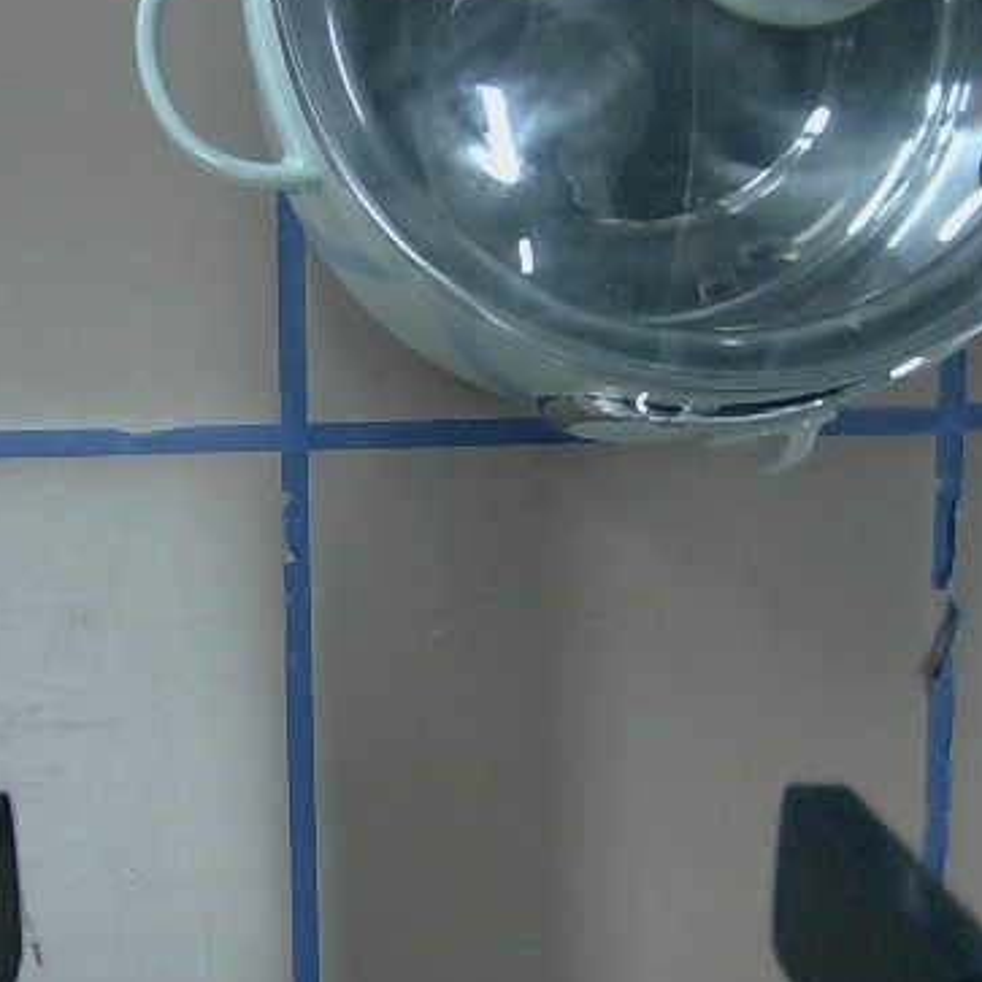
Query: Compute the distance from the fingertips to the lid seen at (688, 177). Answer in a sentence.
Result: It's 27.5 cm.
